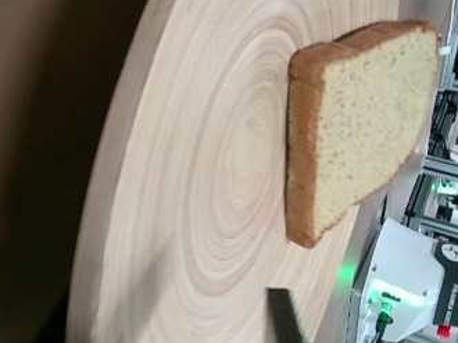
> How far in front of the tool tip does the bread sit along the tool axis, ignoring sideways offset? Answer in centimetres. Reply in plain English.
The bread is 13.3 centimeters ahead.
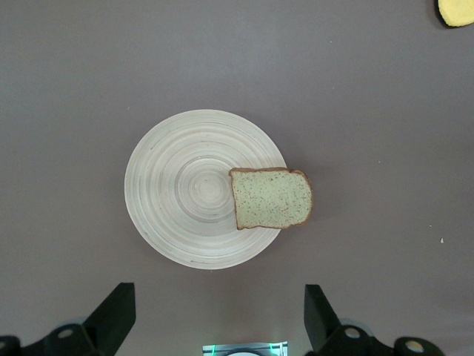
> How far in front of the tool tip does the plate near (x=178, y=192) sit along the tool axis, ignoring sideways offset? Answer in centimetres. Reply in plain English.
The plate is 37.9 centimeters ahead.
